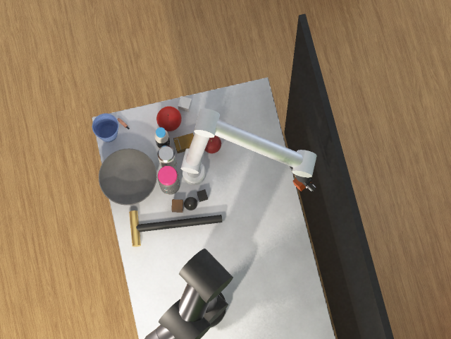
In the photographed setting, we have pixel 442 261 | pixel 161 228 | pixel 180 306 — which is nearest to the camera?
pixel 180 306

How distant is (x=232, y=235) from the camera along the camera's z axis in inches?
135.07

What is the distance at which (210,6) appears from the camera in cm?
440.7

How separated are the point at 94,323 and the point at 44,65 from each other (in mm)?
1048

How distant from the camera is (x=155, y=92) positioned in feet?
14.16

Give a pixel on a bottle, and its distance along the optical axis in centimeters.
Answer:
(161, 138), 340.0 centimeters

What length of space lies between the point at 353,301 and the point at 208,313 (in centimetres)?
47.3

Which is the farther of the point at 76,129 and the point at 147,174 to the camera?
the point at 76,129

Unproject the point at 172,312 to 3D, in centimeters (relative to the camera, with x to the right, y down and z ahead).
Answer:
(-14.2, 38.1, 292.9)

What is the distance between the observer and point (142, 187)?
3470 mm

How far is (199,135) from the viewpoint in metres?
2.93

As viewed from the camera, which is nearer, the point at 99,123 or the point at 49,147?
the point at 99,123

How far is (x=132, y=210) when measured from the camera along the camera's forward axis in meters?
3.43

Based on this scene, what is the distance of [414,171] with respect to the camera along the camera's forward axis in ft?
13.83

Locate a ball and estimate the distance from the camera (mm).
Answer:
(190, 203), 3416 mm

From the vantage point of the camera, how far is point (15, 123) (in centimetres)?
429.2

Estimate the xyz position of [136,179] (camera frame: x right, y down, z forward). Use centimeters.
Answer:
(-28.3, 3.0, 347.9)

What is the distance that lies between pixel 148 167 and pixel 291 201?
465 millimetres

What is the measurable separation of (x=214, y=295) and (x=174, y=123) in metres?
0.75
